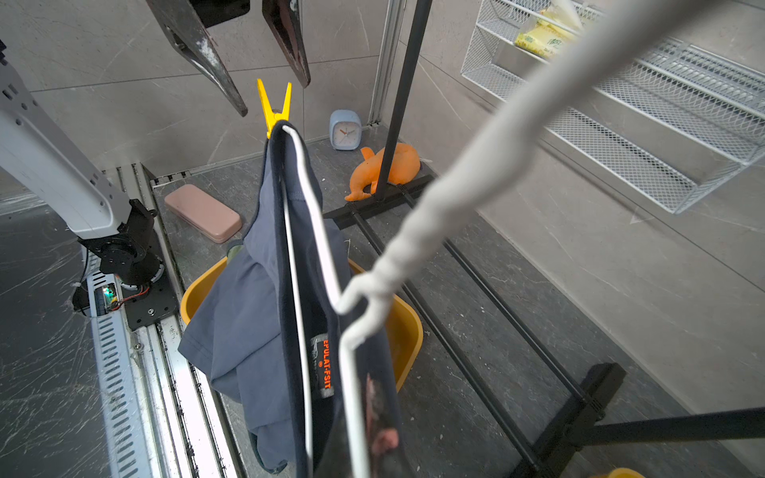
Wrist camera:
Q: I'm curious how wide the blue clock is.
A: 3.6 inches
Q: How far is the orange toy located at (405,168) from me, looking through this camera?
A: 27.6 inches
